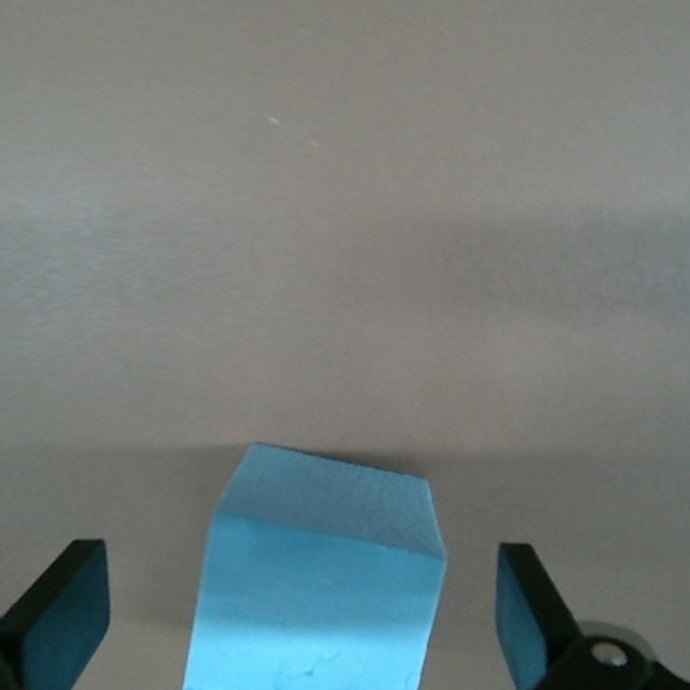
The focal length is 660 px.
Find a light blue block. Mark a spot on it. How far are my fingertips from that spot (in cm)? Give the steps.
Where the fingertips would meet: pixel (302, 580), depth ≈ 16.4 cm
Light blue block: pixel (325, 554), depth ≈ 16.1 cm
Forward = object depth - fingertip depth = 16.1 - 16.4 = -0.3 cm
Right of the fingertips ≈ 0.6 cm
Down from the fingertips ≈ -0.8 cm
Straight-line distance = √(forward² + right² + down²) = √((-0.3)² + 0.6² + (-0.8)²) = 1.0 cm
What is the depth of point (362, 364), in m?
0.215
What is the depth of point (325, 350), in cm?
21.5
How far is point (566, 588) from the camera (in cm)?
22.0
